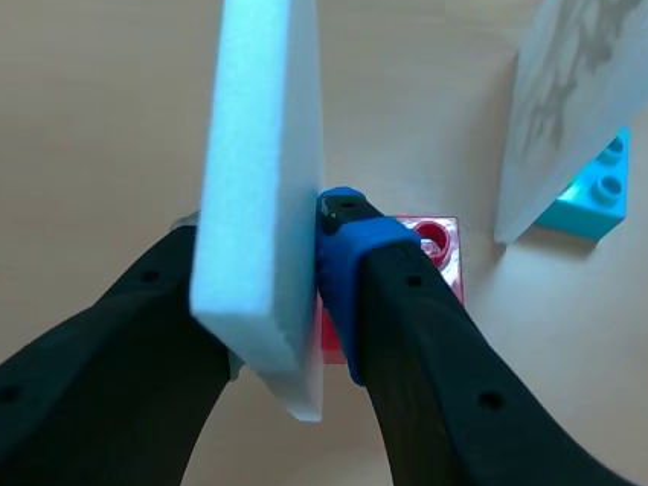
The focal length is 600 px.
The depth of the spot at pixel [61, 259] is 203 millimetres.
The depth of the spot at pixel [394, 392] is 88 millimetres.
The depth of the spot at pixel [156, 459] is 92 millimetres.
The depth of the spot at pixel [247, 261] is 66 millimetres.
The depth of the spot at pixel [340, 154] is 224 millimetres.
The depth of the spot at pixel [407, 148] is 226 millimetres.
